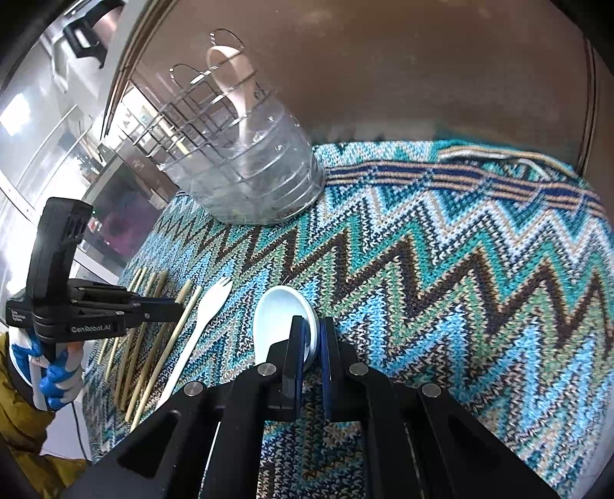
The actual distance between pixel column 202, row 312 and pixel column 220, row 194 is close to 10.0 centimetres.
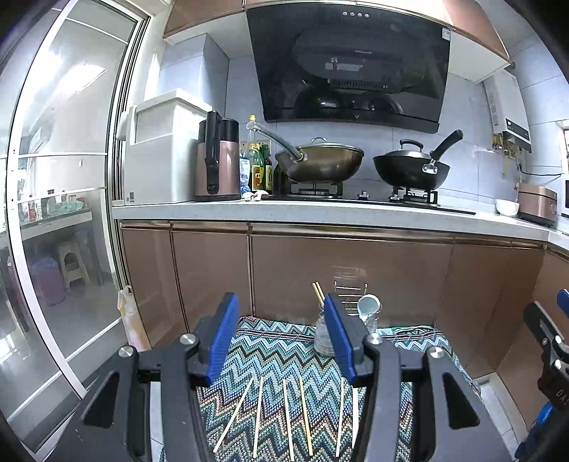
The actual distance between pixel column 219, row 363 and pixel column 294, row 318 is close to 55.4 centimetres.
